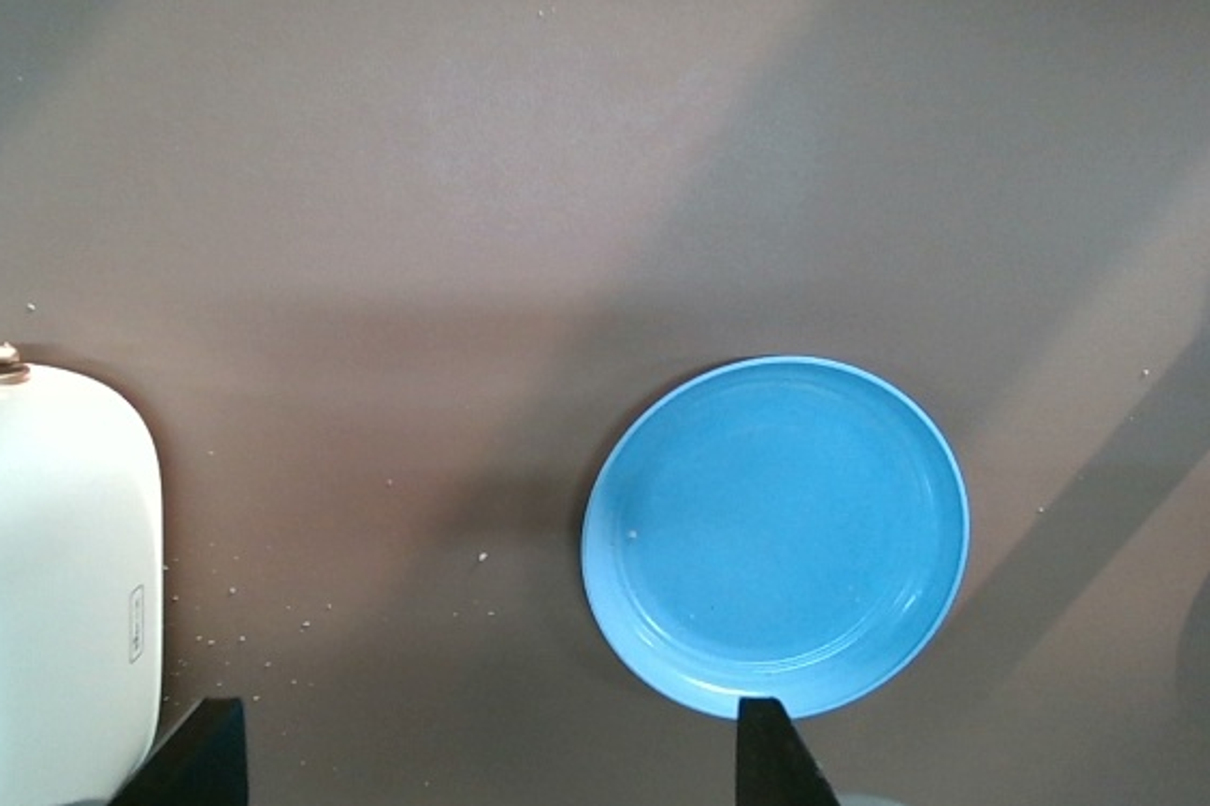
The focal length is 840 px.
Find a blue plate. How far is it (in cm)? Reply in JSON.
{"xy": [776, 529], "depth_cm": 44.5}
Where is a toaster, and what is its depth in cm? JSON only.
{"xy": [7, 493], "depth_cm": 30.3}
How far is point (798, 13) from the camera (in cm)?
39.4
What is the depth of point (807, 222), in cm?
41.5
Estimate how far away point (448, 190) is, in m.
0.406
